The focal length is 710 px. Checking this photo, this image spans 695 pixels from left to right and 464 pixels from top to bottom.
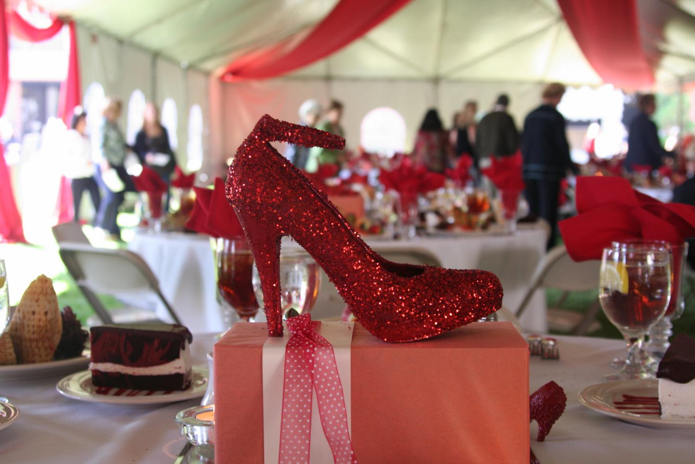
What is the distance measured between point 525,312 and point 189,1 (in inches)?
256

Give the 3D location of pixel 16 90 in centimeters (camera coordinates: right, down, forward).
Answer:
(-456, -195, 977)

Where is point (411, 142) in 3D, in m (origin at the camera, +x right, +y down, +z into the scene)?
(1.42, -1.98, 15.64)

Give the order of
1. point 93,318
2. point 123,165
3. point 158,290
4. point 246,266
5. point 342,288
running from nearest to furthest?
point 342,288 → point 246,266 → point 158,290 → point 93,318 → point 123,165

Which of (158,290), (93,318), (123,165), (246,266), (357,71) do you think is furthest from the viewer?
(357,71)

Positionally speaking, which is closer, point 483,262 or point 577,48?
point 483,262

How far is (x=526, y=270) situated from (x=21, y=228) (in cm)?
566

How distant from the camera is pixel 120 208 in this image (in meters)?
8.09

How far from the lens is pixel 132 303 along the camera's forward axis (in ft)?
9.62

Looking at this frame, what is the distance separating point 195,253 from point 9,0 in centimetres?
486

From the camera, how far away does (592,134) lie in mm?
18094

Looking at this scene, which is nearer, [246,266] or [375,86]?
[246,266]

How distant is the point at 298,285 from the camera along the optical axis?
1.06m

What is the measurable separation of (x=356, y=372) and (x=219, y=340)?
13 cm

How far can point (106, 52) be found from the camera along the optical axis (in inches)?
360

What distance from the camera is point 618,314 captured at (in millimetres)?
972

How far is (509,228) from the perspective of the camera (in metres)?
3.04

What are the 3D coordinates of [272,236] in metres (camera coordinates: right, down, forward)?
(-0.08, 0.00, 0.71)

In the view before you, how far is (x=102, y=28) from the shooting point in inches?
345

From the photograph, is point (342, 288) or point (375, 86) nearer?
point (342, 288)

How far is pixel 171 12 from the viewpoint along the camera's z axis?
339 inches

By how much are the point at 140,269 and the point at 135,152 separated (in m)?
6.09

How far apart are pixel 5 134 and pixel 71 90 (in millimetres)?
887
